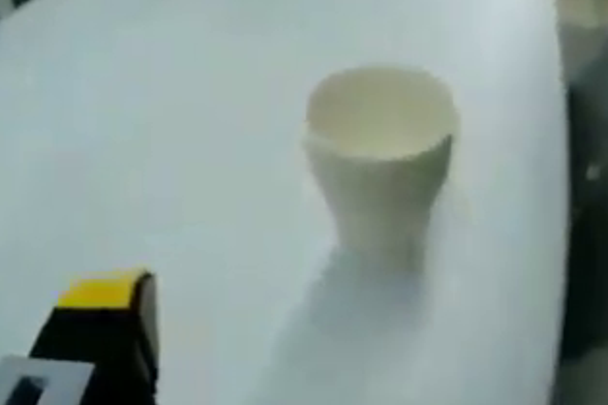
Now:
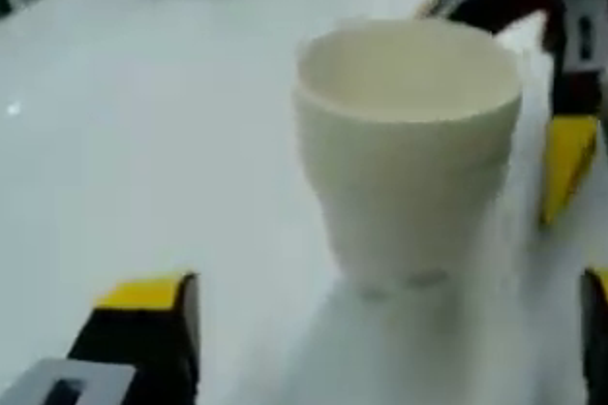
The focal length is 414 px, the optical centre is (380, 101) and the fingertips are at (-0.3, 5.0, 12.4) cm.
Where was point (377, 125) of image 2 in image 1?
[356, 160]
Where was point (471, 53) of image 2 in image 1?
[425, 97]
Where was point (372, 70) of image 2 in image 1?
[359, 112]
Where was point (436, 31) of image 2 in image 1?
[405, 77]
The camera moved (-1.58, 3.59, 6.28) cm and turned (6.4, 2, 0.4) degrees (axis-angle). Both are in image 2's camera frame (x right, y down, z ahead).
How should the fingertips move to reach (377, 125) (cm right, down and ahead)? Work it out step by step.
Match in image 1: (356, 160)
Lens distortion: small
With the camera's turn undone = (356, 160) rotated by (-6.4, -2, -0.4) degrees = (341, 209)
Parallax in y = 209 - 125 = 84 px
Pixels from centre = 209 - 101 = 108 px
Depth = (focal length * move down - pixels from centre * move ahead) / parallax = (414 * 3.59 - 108 * 6.28) / 84 = (1486.26 - 678.24) / 84 = 808.02 / 84 = 9.6 cm
Right of the camera = (x - centre x) * depth / focal length = (377 - 380) * 9.6 / 414 = -0.1 cm
Down from the camera = (y - centre y) * depth / focal length = (125 - 101) * 9.6 / 414 = 0.6 cm
Offset = (right, down, depth) - fingertips = (-0.1, 0.6, 9.6) - (-0.3, 5.0, 12.4) = (0.2, -4.4, -2.8) cm
Between the fingers? no
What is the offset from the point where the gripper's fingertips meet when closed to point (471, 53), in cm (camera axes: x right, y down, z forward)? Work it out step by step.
Match in image 1: (425, 97)
Lens distortion: small
With the camera's turn undone = (425, 97) rotated by (-6.4, -2, -0.4) degrees = (411, 143)
Parallax in y = 143 - 53 = 90 px
Pixels from centre = 143 - 101 = 42 px
Depth = (focal length * move down - pixels from centre * move ahead) / parallax = (414 * 3.59 - 42 * 6.28) / 90 = (1486.26 - 263.76) / 90 = 1222.5 / 90 = 13.6 cm
Right of the camera = (x - centre x) * depth / focal length = (471 - 380) * 13.6 / 414 = 3.0 cm
Down from the camera = (y - centre y) * depth / focal length = (53 - 101) * 13.6 / 414 = -1.6 cm
Offset = (right, down, depth) - fingertips = (3.0, -1.6, 13.6) - (-0.3, 5.0, 12.4) = (3.3, -6.6, 1.2) cm
Between the fingers? no
